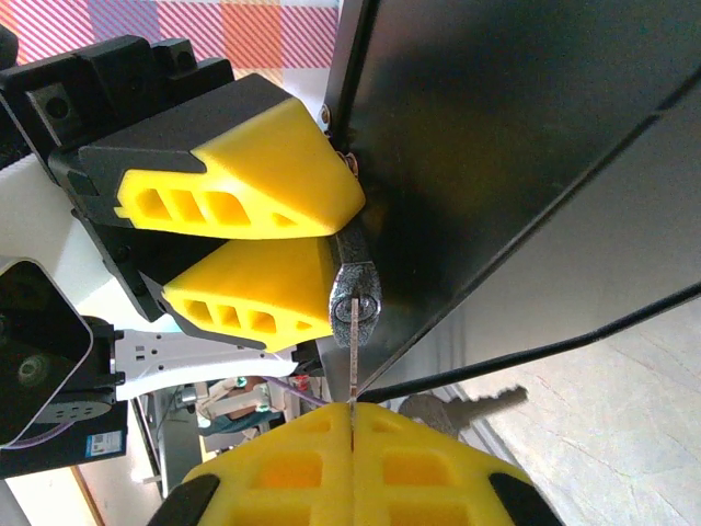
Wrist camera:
In this image, the depth of the spot at pixel (146, 121) is roughly 4.6 inches.
Ranking the spot at pixel (326, 333) and the spot at pixel (348, 290) by depth, the farther comes out as the spot at pixel (326, 333).
The spot at pixel (328, 233) is at a depth of 4.1 inches.
The camera's distance to the spot at pixel (406, 94) comes out to 3.5 inches.
